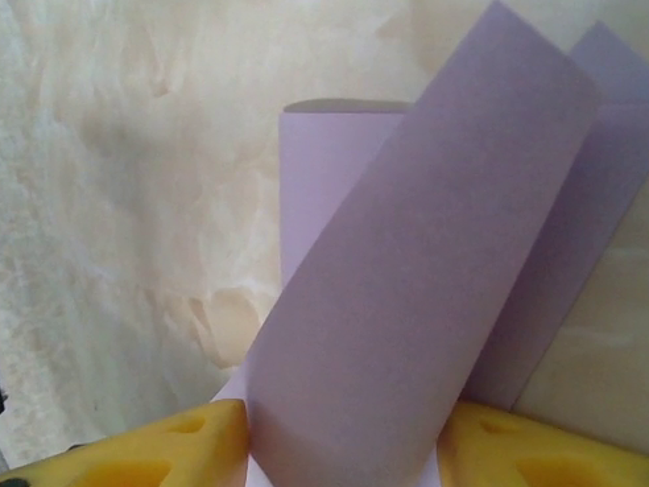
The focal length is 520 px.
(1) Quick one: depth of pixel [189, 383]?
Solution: 7.1 inches
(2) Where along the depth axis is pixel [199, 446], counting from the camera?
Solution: 2.9 inches
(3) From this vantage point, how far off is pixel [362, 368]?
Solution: 3.2 inches
